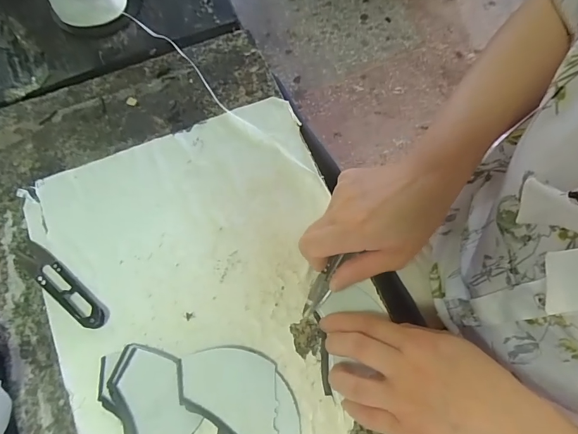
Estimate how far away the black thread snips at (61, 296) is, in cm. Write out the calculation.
Opposite edges: (23, 247), (102, 326)
Physical size ≈ 9.4 cm
Size in pixels = √((102 - 23)² + (326 - 247)²) = 112 px
Focal length ≈ 370 px
Distance = focal length × physical size / size in pixels = 370 × 9.4 / 112 = 31.1 cm
